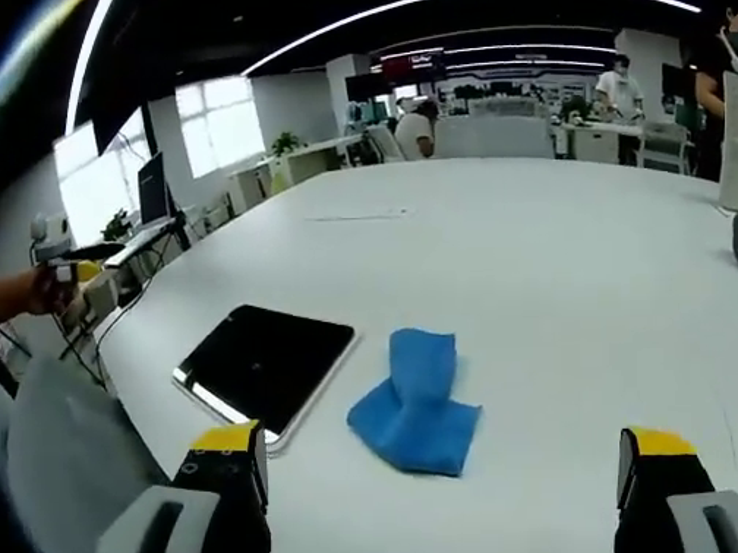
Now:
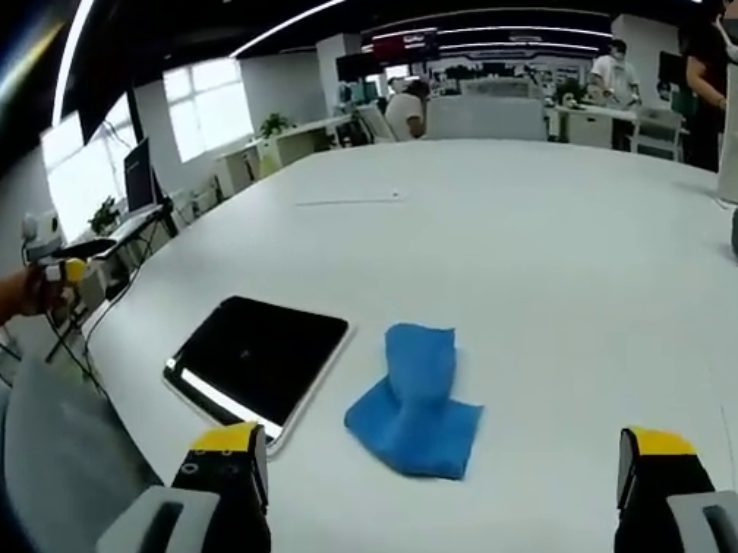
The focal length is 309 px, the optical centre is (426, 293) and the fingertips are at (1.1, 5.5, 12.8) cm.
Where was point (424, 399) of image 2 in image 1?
[425, 398]
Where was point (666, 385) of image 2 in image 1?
[667, 387]
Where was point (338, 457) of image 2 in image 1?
[340, 455]
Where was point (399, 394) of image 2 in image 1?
[400, 392]
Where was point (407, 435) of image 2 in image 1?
[408, 432]
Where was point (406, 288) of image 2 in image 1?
[410, 297]
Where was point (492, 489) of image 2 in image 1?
[492, 488]
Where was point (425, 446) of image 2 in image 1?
[424, 443]
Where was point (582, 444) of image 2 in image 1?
[581, 444]
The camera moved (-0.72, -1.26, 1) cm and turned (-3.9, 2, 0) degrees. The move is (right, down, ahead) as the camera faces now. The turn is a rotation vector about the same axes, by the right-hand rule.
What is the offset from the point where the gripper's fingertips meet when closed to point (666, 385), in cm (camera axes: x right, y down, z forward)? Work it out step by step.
Same point in image 1: (667, 387)
Lens distortion: significant, but it mostly cancels in the depth
Corrected for the turn = (667, 387) rotated by (3.9, -2, 0) degrees = (646, 362)
Parallax in y = 362 - 385 = -23 px
Pixels from centre = 362 - 293 = 69 px
Depth = (focal length * move down - pixels from centre * move ahead) / parallax = (309 * (-1.26) - 69 * 1) / (-23) = (-389.34 - 69) / (-23) = -458.34 / (-23) = 19.9 cm
Right of the camera ≈ 20.8 cm
Down from the camera ≈ 8.0 cm
Offset = (right, down, depth) - fingertips = (20.8, 8.0, 19.9) - (1.1, 5.5, 12.8) = (19.7, 2.5, 7.1) cm
Would the fingertips close on that exact spot? no
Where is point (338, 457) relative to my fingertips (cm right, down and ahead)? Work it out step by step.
Same point in image 1: (340, 455)
Lens distortion: significant, but it mostly cancels in the depth
Corrected for the turn = (340, 455) rotated by (3.9, -2, 0) degrees = (331, 431)
Parallax in y = 431 - 457 = -26 px
Pixels from centre = 431 - 293 = 138 px
Depth = (focal length * move down - pixels from centre * move ahead) / parallax = (309 * (-1.26) - 138 * 1) / (-26) = (-389.34 - 138) / (-26) = -527.34 / (-26) = 20.3 cm
Right of the camera ≈ -6.6 cm
Down from the camera ≈ 12.4 cm
Offset = (right, down, depth) - fingertips = (-6.6, 12.4, 20.3) - (1.1, 5.5, 12.8) = (-7.7, 6.9, 7.5) cm
Would the fingertips close on that exact spot? no
